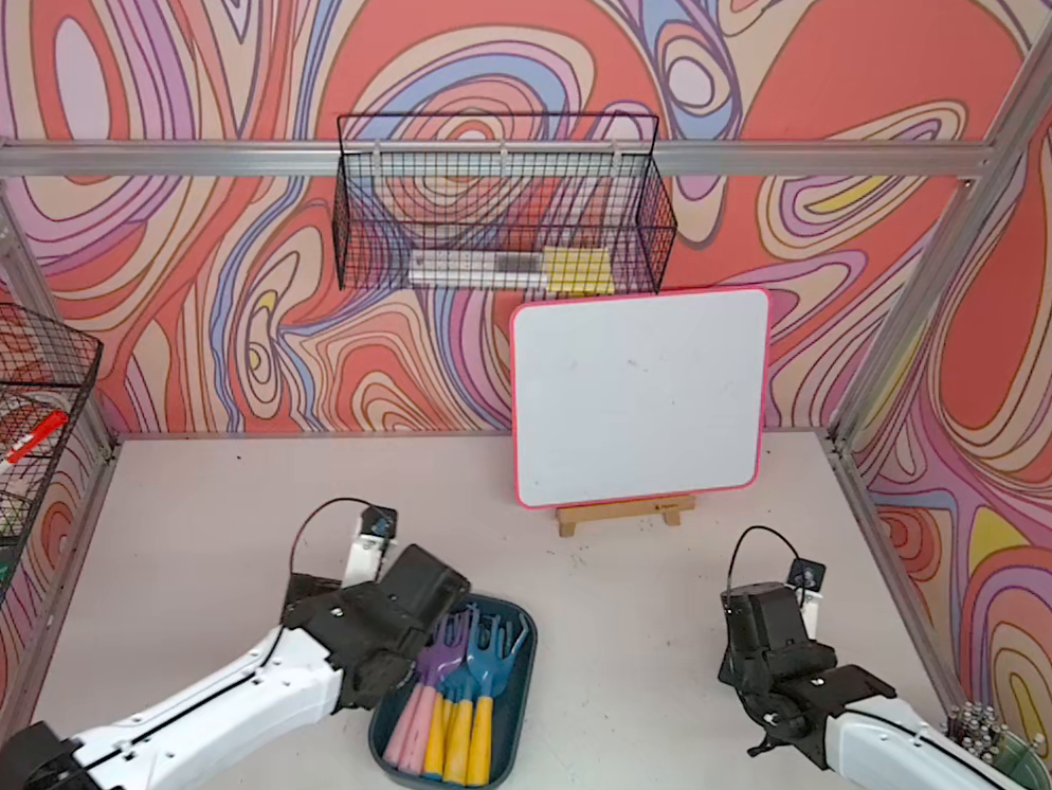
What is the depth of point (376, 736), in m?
0.85
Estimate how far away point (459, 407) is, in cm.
123.6
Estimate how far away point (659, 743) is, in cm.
92.0
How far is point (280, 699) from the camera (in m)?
0.53
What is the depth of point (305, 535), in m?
0.74
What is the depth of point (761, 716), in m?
0.67
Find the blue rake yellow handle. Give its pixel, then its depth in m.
(491, 662), 0.908 m
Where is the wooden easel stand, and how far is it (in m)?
(567, 517), 1.078 m
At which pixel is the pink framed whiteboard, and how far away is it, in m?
(634, 396), 1.036 m
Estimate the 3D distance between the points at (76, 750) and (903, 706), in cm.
57.9
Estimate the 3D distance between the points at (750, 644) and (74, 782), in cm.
55.3
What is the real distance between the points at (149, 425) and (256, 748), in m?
0.86
